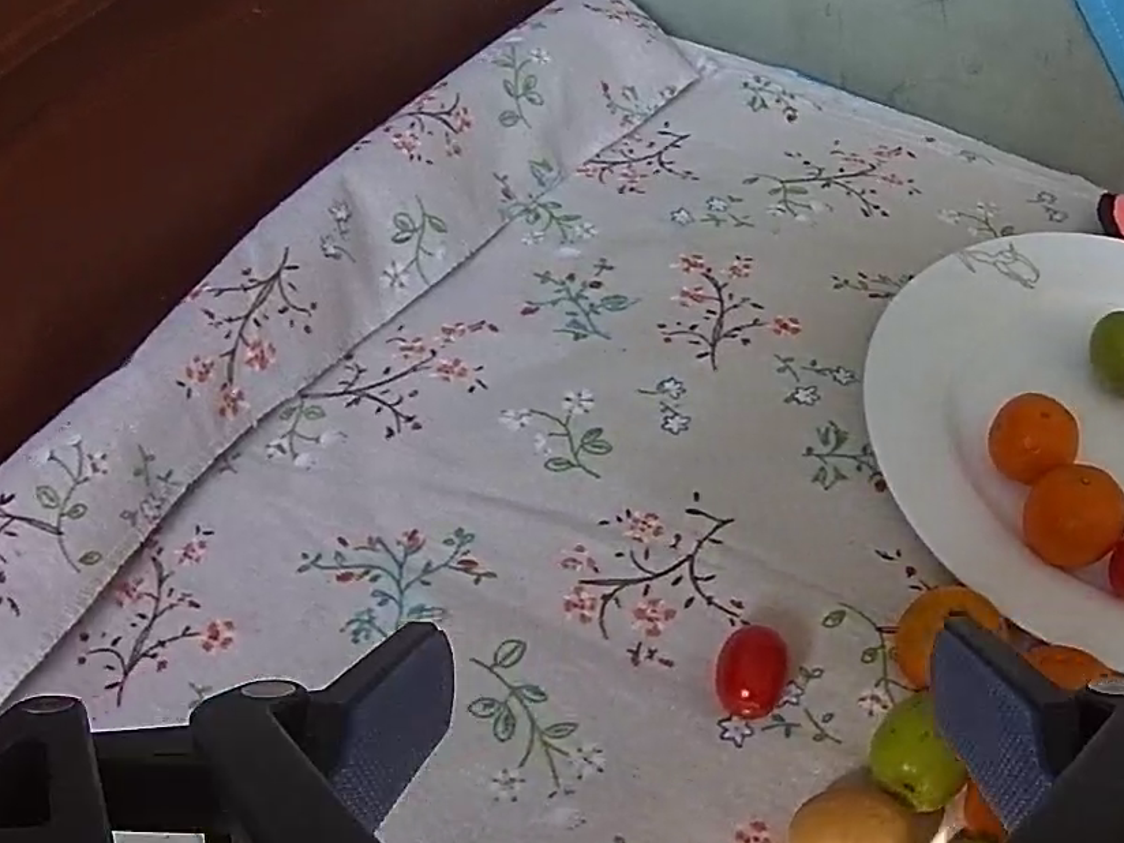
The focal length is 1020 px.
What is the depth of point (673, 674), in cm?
27.6
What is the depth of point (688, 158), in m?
0.455
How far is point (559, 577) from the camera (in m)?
0.293
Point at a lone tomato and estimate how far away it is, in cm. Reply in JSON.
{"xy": [752, 669], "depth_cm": 26.4}
